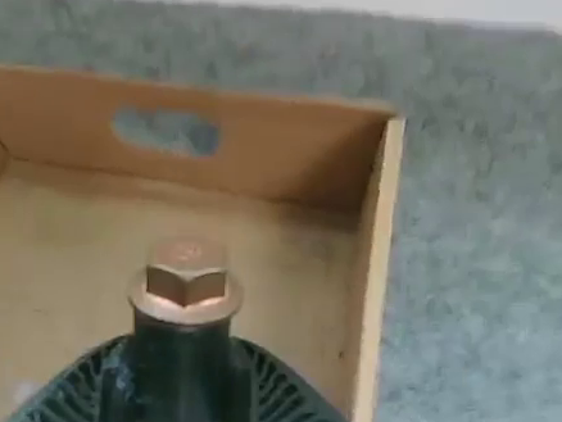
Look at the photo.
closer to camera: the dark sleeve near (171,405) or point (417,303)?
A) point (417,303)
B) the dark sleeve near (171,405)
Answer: B
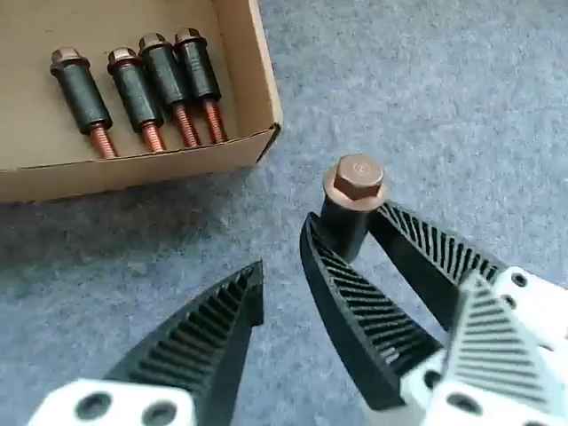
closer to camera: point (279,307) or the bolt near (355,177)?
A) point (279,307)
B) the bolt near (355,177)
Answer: B
